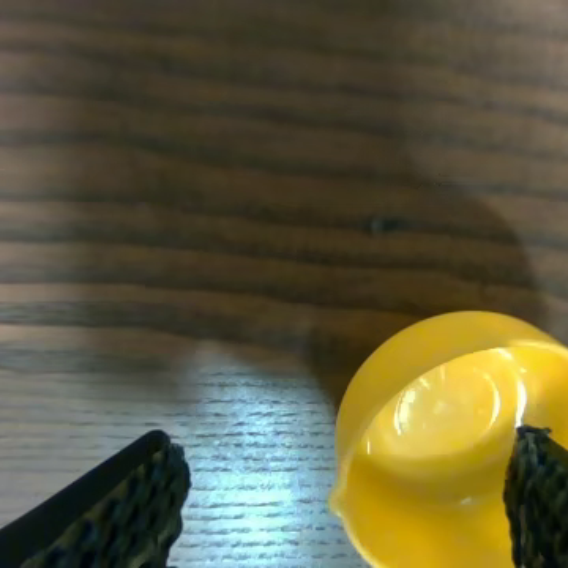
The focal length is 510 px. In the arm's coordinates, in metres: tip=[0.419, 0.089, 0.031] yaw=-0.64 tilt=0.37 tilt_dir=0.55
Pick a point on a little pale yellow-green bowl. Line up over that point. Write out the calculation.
Little pale yellow-green bowl: at (470, 376)
Going straight down, the gripper lands at: (335, 430)
Gap right in the picture ≈ 0.035 m
Gap up in the picture ≈ 0.008 m
Picture right, in the arm's axes = (cos(yaw), sin(yaw)) = (cos(-0.64), sin(-0.64)) = (0.802, -0.597)
Picture up, in the arm's axes = (-sin(yaw), cos(yaw)) = (0.597, 0.802)
Move = gap right × picture right + gap up × picture up = 0.035 × (0.802, -0.597) + 0.008 × (0.597, 0.802) = (0.033, -0.014) m
New position = tip + move = (0.419, 0.089) + (0.033, -0.014) = (0.452, 0.075) m
Length of the move = √(0.033² + (-0.014)²) = 0.036 m
Lined up before moving (within 0.02 m)? 0.036 ≥ 0.02, so no
